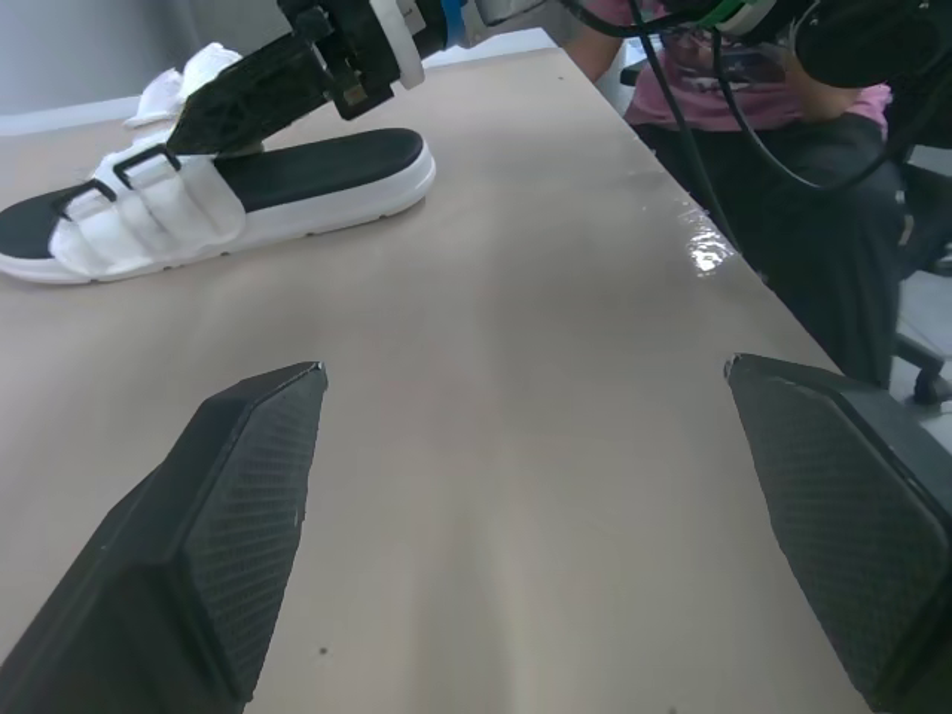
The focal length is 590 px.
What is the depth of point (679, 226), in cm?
28.8
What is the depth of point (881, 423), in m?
0.067
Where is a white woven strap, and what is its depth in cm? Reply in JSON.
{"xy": [153, 207], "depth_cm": 27.2}
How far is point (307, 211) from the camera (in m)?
0.299
